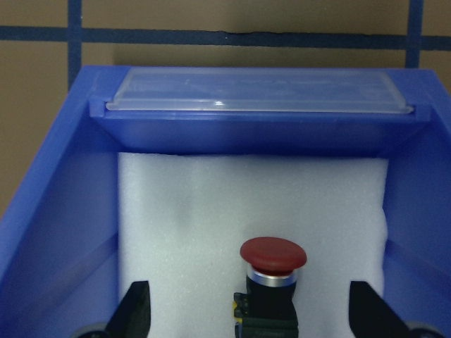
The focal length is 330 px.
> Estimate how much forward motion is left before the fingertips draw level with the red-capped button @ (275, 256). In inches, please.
0.8
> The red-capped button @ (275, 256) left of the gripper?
No
